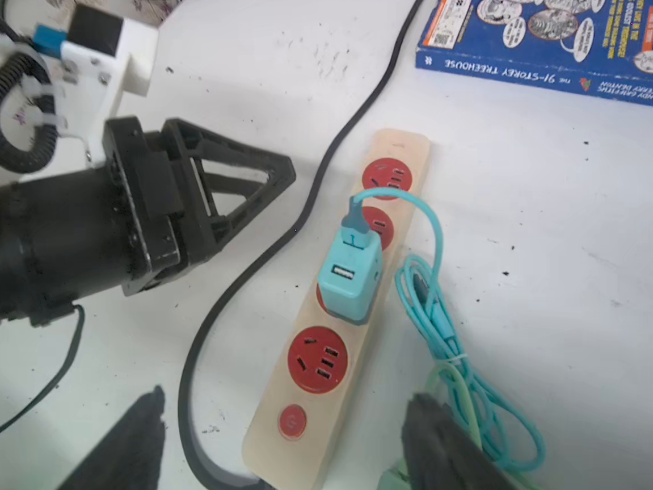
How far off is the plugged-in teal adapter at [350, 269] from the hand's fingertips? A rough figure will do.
Approx. 5 inches
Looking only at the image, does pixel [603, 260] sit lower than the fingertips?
No
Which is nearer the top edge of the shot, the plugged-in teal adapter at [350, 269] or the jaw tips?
The plugged-in teal adapter at [350, 269]
